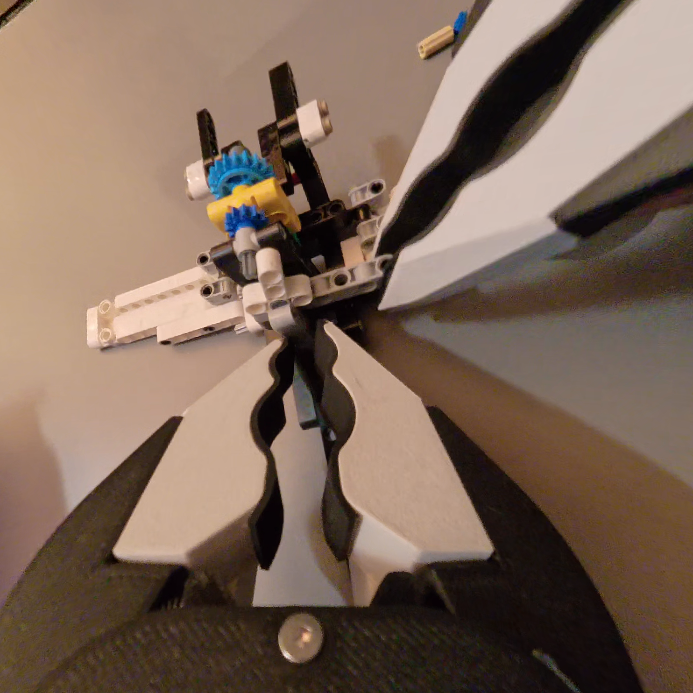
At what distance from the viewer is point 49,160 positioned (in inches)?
9.53

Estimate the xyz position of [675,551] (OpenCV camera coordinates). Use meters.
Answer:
(0.106, 0.068, 0.129)

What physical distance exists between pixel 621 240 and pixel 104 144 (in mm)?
280

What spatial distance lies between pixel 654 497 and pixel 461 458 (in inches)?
3.82

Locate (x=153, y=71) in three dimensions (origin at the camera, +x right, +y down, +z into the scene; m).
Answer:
(-0.129, -0.178, 0.253)

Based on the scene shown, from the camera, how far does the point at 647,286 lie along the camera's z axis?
161mm

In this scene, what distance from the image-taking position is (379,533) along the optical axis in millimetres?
66

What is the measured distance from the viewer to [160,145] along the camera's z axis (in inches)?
9.05

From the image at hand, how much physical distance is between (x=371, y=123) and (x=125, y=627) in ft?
0.748

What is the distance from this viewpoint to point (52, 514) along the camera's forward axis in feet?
0.522

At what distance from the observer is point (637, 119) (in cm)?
7.7

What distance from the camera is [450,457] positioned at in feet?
0.277

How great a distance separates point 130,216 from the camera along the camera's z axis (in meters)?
0.215

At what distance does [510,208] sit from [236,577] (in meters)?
0.099

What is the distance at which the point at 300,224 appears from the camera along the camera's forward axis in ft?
0.495

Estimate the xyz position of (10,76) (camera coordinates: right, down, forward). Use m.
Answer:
(-0.255, -0.202, 0.279)

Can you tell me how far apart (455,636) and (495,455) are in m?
0.106
